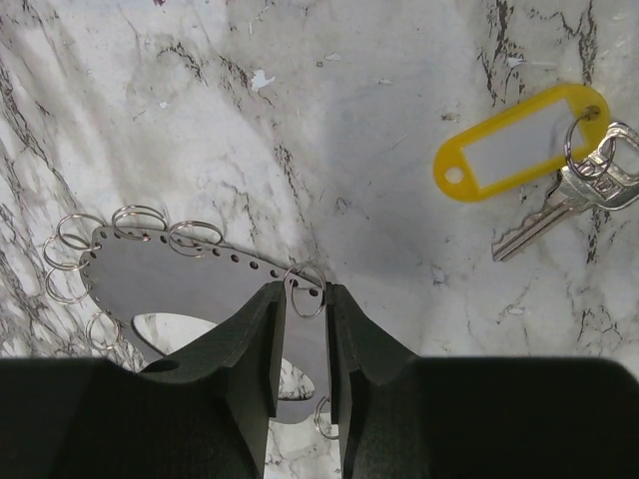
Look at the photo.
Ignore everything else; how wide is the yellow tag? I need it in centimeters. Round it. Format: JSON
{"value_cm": 2}

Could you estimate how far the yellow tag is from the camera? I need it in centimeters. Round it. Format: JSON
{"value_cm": 12}

